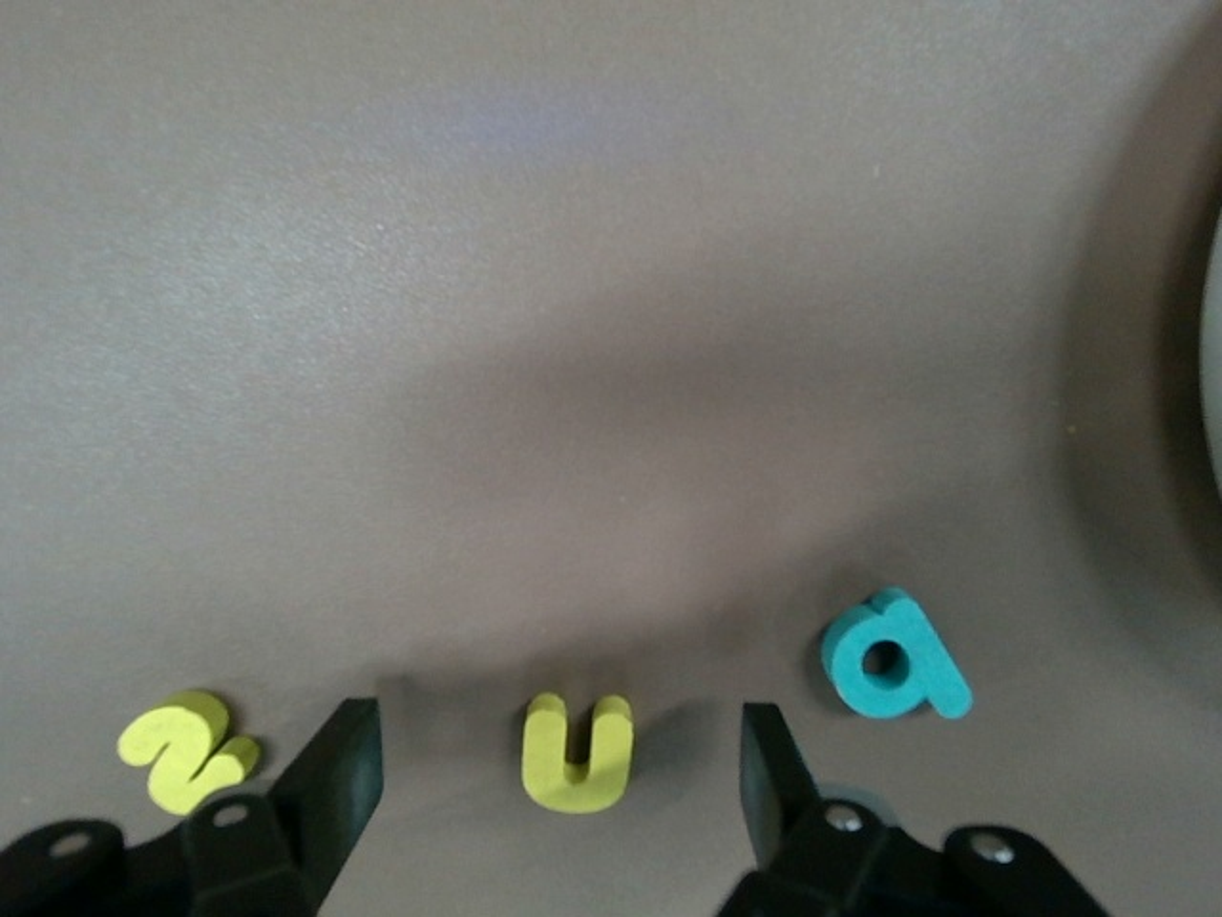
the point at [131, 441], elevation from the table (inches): 0.0
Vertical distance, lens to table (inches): 6.0
